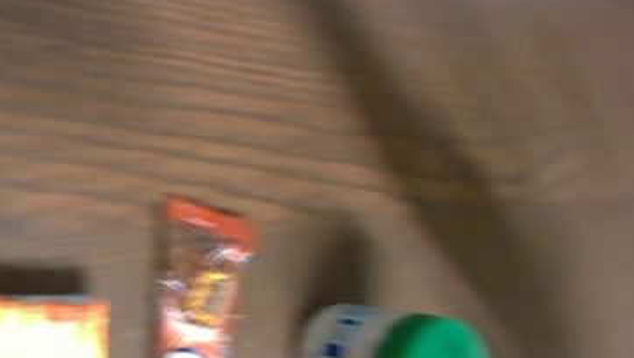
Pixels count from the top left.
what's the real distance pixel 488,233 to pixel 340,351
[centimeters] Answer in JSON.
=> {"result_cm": 20.5}
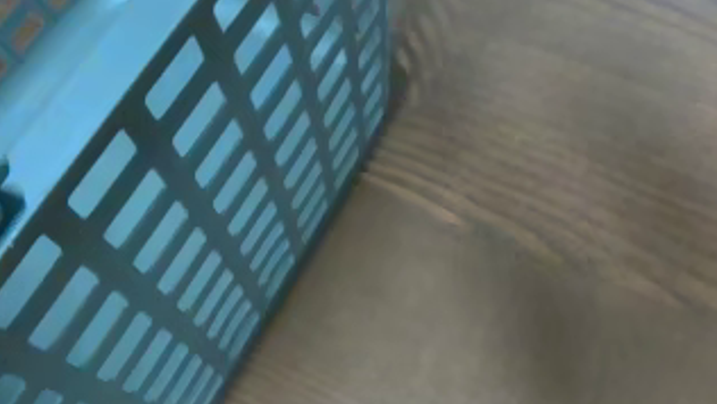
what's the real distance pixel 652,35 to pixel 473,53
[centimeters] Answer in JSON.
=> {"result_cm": 12.3}
